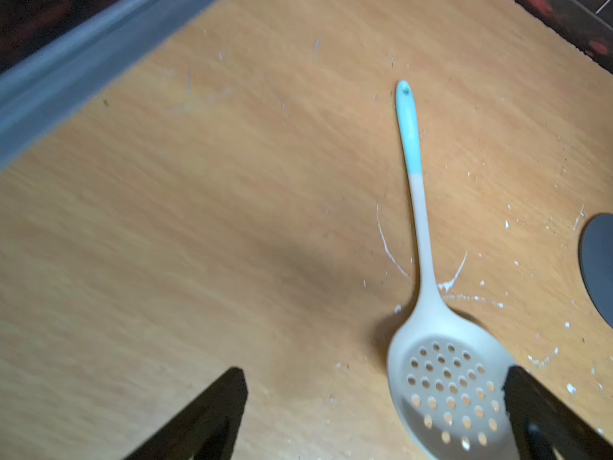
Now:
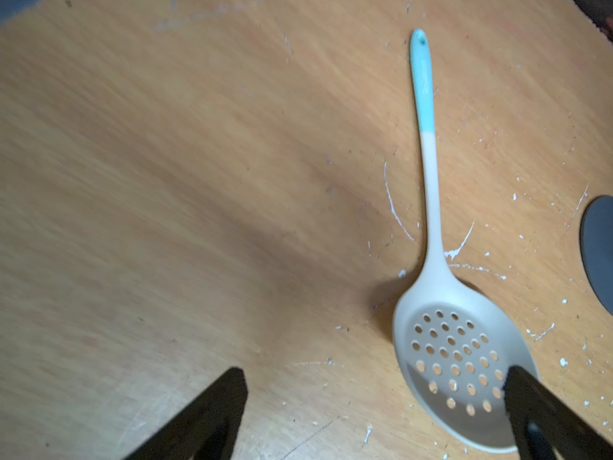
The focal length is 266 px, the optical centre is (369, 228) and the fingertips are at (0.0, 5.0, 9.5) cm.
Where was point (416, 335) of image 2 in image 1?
[411, 370]
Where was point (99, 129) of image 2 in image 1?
[128, 204]
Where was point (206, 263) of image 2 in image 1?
[218, 312]
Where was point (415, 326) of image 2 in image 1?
[411, 360]
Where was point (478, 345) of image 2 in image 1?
[475, 376]
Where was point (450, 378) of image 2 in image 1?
[446, 412]
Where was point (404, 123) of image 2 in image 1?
[393, 166]
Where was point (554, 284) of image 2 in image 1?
[554, 307]
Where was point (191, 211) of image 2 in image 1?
[204, 266]
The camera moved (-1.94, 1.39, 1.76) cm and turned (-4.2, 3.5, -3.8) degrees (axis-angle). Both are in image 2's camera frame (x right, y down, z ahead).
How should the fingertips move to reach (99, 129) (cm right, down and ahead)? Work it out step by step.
Same point in image 1: (128, 204)
Lens distortion: small, but non-square pixels can throw off triangulation
Estimated depth ≈ 15.9 cm
Right of the camera ≈ -16.2 cm
Down from the camera ≈ -5.5 cm
Offset = (right, down, depth) - fingertips = (-16.2, -5.5, 15.9) - (0.0, 5.0, 9.5) = (-16.2, -10.5, 6.4) cm
Between the fingers? no
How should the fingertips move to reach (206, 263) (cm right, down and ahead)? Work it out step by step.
Same point in image 1: (218, 312)
Lens distortion: small, but non-square pixels can throw off triangulation
Estimated depth ≈ 16.4 cm
Right of the camera ≈ -10.0 cm
Down from the camera ≈ 2.0 cm
Offset = (right, down, depth) - fingertips = (-10.0, 2.0, 16.4) - (0.0, 5.0, 9.5) = (-10.0, -3.0, 6.9) cm
Between the fingers? no
